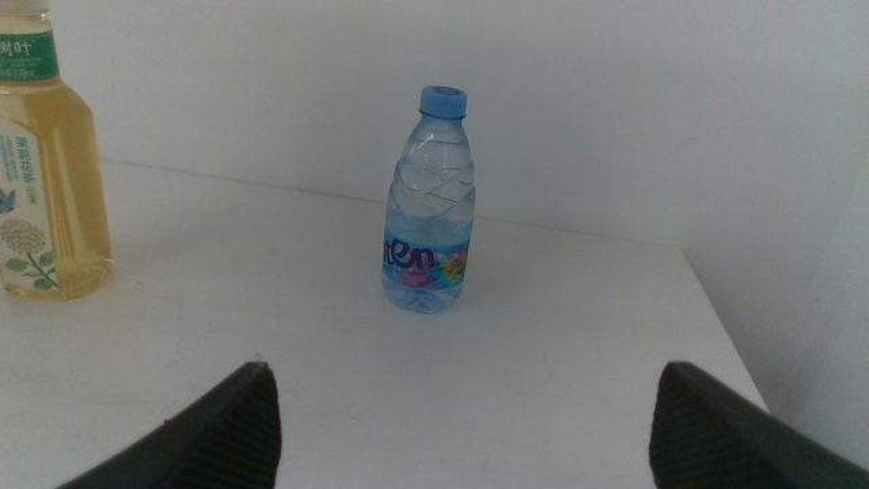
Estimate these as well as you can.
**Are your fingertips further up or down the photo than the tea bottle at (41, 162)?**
down

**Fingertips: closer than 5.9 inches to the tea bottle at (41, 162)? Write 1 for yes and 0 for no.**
0

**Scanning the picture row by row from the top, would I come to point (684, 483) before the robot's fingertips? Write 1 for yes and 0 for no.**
0

